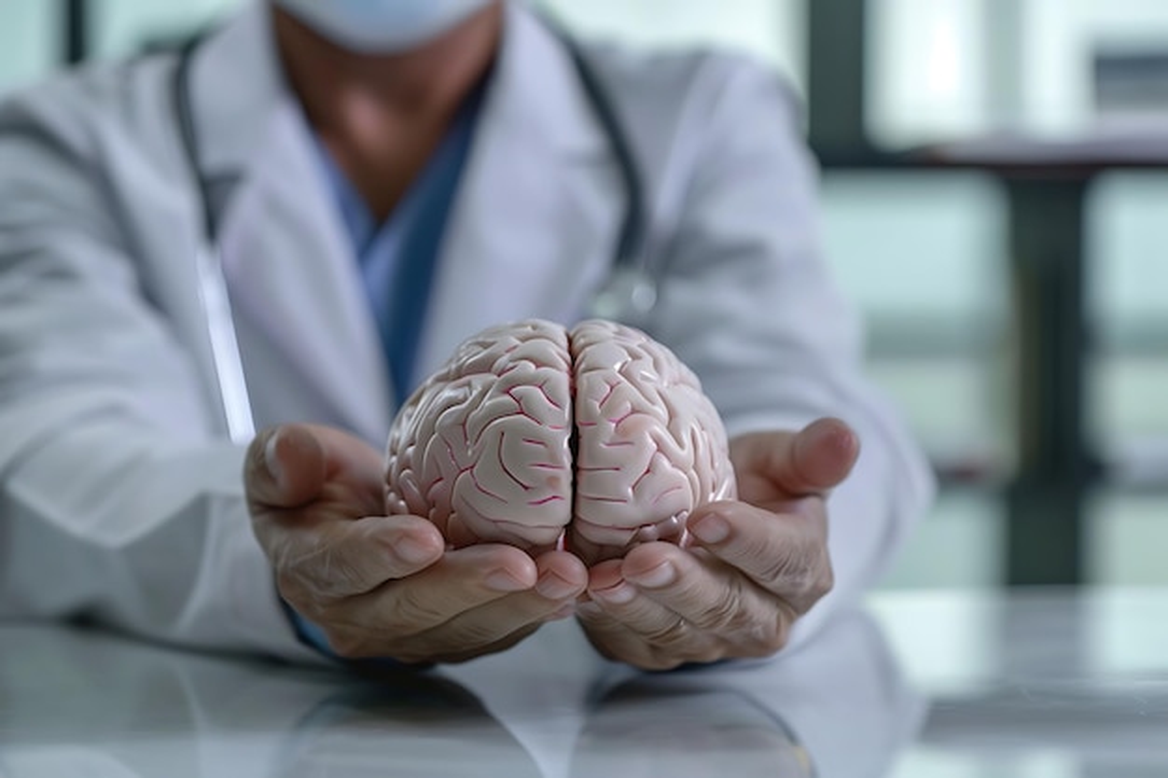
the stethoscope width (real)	27.5 centimeters.
